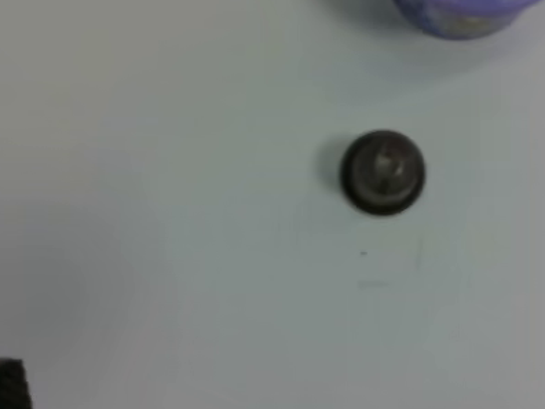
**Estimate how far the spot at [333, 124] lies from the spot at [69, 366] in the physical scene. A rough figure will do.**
Approximately 0.14 m.

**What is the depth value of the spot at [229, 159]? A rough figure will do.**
It's 0.34 m away.

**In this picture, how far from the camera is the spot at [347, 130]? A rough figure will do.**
Somewhere near 0.34 m.

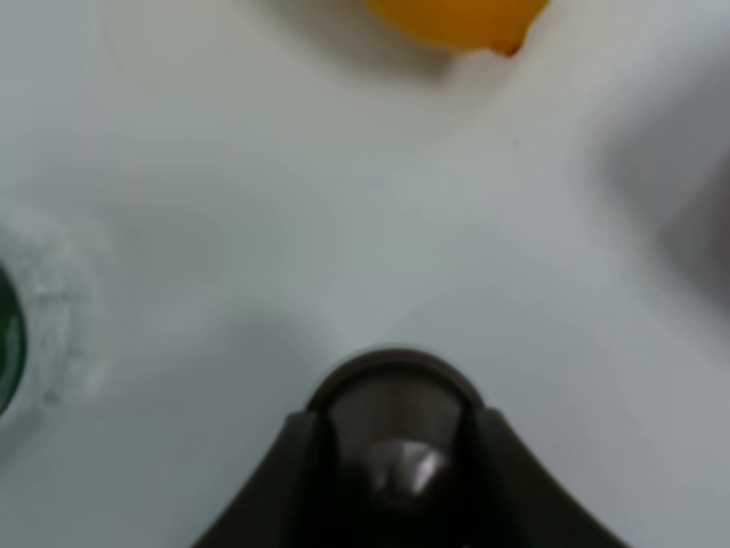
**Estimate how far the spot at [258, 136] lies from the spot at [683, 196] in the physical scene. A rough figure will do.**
Approximately 0.11 m.

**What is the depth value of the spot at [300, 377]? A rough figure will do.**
It's 0.19 m away.

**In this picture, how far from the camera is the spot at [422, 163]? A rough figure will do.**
Somewhere near 0.18 m.

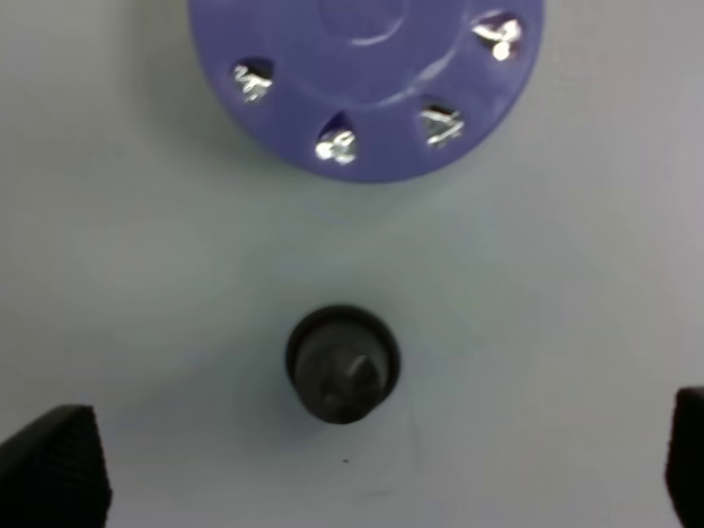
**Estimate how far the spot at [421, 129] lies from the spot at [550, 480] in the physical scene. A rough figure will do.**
Approximately 0.12 m.

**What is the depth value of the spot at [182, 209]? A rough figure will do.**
It's 0.20 m away.

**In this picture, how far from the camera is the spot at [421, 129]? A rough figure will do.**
Somewhere near 0.14 m.

